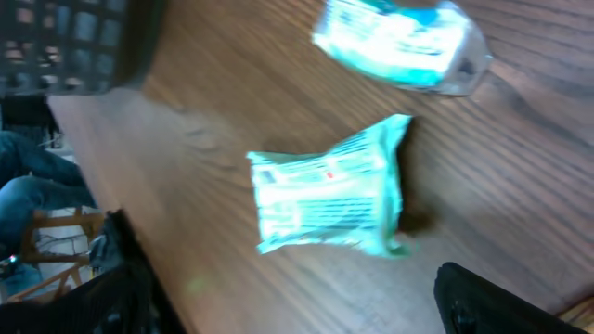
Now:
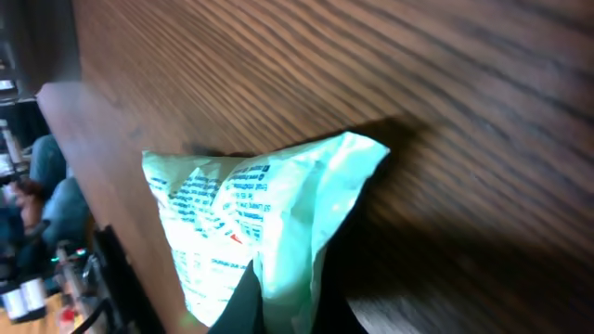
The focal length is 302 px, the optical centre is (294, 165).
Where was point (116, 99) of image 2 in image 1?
[182, 109]
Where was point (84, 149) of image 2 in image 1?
[114, 145]
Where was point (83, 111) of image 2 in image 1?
[130, 114]
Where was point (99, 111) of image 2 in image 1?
[154, 115]
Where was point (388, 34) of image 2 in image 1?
[379, 102]
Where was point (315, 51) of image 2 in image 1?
[346, 103]
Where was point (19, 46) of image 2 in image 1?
[112, 61]
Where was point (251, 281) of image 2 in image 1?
on the gripper
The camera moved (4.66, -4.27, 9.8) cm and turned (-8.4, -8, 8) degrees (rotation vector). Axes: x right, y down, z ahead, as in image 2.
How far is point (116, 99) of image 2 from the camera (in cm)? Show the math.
Match in image 1: (182, 109)
Lens distortion: small
With the camera's turn undone = (182, 109) rotated by (8.4, 8, -8) degrees = (215, 79)
Shift in x = 215 - 116 = 99 px
Pixels from centre = 215 - 294 = -79 px
Depth = (focal length · move right - pixels from centre · move ahead) / shift = (302 · 4.66 - (-79) · 9.8) / 99 = (1407.32 - (-774.2)) / 99 = 2181.52 / 99 = 22.0 cm
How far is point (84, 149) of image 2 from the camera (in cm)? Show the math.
Match in image 1: (114, 145)
Lens distortion: small
With the camera's turn undone = (114, 145) rotated by (8.4, 8, -8) degrees = (161, 124)
Shift in x = 161 - 84 = 77 px
Pixels from centre = 161 - 294 = -133 px
Depth = (focal length · move right - pixels from centre · move ahead) / shift = (302 · 4.66 - (-133) · 9.8) / 77 = (1407.32 - (-1303.4)) / 77 = 2710.72 / 77 = 35.2 cm
